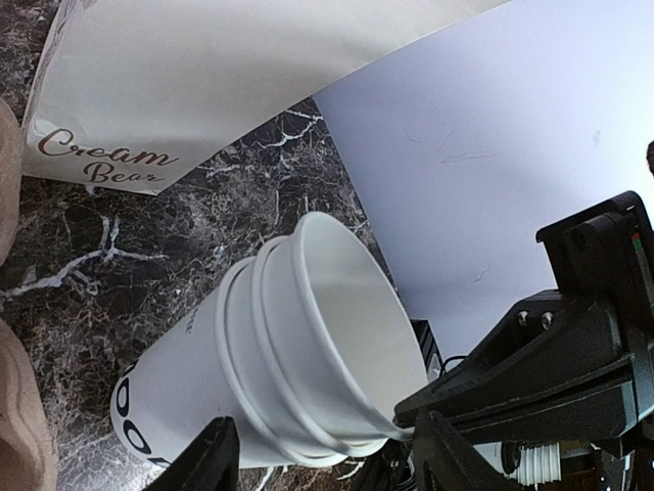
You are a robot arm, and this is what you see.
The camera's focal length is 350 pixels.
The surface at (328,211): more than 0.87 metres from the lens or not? No.
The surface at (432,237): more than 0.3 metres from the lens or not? Yes.
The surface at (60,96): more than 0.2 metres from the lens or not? No.
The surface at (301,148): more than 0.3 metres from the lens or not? Yes.
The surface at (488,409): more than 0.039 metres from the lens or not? Yes.
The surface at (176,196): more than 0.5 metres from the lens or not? No.
